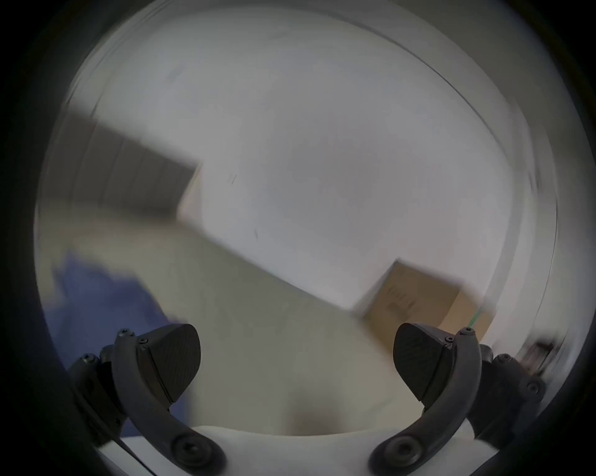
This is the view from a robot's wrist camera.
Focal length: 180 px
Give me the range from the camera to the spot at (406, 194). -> About 42.3 inches.
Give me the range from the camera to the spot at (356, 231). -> About 43.6 inches.
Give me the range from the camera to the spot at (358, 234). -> About 43.7 inches.
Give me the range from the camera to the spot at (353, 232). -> About 43.7 inches.
